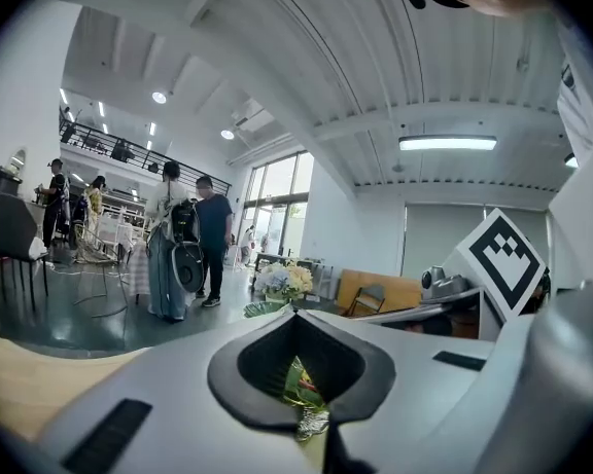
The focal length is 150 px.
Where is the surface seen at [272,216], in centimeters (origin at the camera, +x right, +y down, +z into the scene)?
(-77.2, -66.2, 490.6)

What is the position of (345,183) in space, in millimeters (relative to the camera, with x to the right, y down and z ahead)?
(955, -1043, 2881)

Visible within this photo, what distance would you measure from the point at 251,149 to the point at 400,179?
15.839 ft

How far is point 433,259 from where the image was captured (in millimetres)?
2474

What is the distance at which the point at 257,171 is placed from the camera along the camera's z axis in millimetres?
5810

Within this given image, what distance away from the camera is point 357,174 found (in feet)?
9.554

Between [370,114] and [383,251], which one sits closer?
[370,114]

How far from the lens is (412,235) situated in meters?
2.770

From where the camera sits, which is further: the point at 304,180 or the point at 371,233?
the point at 304,180

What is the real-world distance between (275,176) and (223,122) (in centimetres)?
267.6

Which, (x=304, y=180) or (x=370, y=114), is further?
(x=304, y=180)

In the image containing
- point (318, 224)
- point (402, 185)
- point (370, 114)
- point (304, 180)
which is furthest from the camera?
point (304, 180)

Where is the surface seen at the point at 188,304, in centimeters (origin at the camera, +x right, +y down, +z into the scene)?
(-121.3, 77.4, 146.2)

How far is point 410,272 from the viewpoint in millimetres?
2679

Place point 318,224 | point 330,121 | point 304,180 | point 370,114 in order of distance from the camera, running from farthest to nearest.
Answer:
point 304,180 > point 318,224 > point 330,121 > point 370,114

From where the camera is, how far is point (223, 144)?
17.350 feet

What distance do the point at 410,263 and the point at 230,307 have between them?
3.289 metres

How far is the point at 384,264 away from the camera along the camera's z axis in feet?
9.484

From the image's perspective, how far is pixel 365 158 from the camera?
2379mm

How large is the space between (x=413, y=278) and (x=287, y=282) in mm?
3219

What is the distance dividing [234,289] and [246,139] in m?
5.078

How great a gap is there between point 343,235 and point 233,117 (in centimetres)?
501.5

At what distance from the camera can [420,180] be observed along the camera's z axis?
256.4 cm
